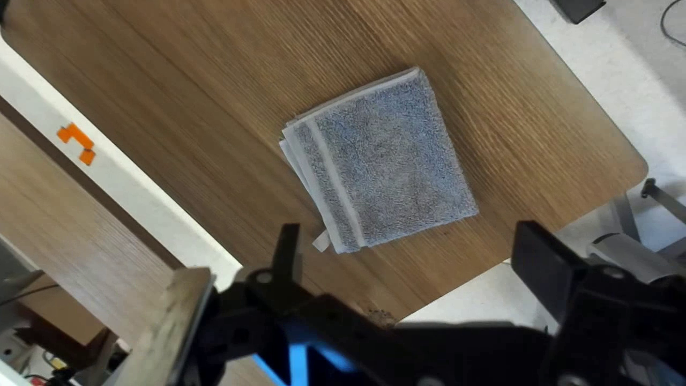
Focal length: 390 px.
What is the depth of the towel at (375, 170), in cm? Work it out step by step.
Physical size ≈ 17.5 cm
Edges: (347, 93), (400, 237)
Size in the image = √((400 - 347)² + (237 - 93)²) = 153 px
Distance from the camera = focal length · physical size / size in the image = 390 · 17.5 / 153 = 44.6 cm
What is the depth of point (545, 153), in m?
0.428
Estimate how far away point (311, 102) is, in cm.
45.8
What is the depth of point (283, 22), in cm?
43.1
